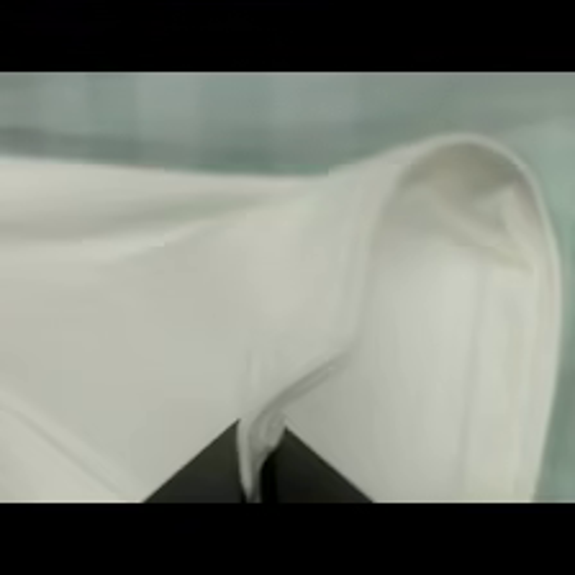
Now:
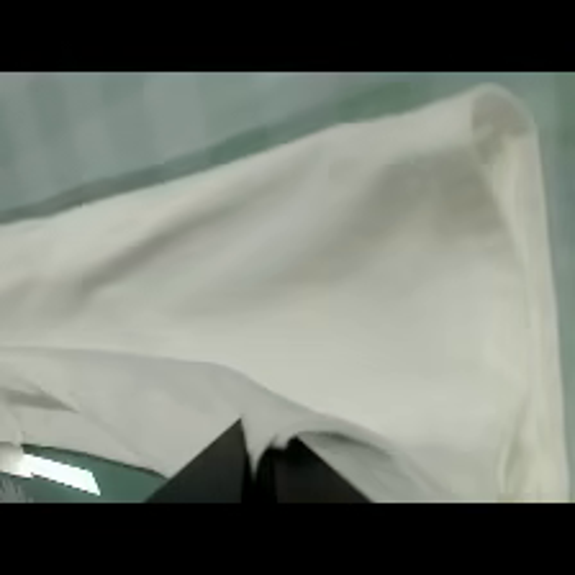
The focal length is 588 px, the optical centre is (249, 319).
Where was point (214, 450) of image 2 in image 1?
on the gripper
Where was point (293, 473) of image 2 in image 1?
on the gripper
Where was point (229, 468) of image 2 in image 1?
on the gripper
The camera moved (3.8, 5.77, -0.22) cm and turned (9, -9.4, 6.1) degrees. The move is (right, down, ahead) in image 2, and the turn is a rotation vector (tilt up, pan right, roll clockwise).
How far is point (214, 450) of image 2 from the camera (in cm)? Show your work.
Match in image 1: it moves with the camera, so can't triangulate
Depth by eye: about 16.4 cm
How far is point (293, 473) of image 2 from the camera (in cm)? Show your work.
Match in image 1: it moves with the camera, so can't triangulate
Depth by eye: about 14.8 cm
